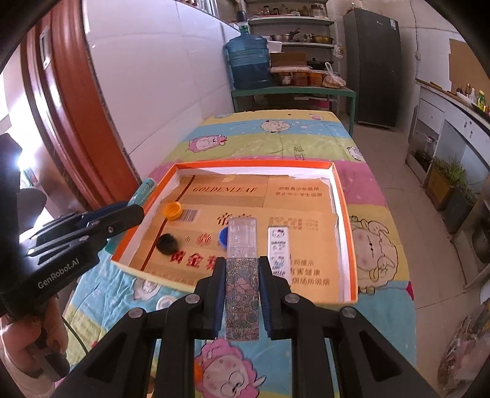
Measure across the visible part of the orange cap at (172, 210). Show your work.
Actual size ≈ 3.2 cm
Edge pixels: (164, 216), (181, 205)
Size in pixels = √((181 - 164)² + (216 - 205)²) = 20 px
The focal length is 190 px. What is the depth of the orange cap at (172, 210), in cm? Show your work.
Distance = focal length · actual size / size in pixels = 190 · 3.2 / 20 = 30.4 cm
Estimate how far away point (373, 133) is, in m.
1.531
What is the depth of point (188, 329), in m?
0.062
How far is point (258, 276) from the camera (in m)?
0.107
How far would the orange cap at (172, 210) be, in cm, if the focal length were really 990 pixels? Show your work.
Distance = focal length · actual size / size in pixels = 990 · 3.2 / 20 = 158.4 cm
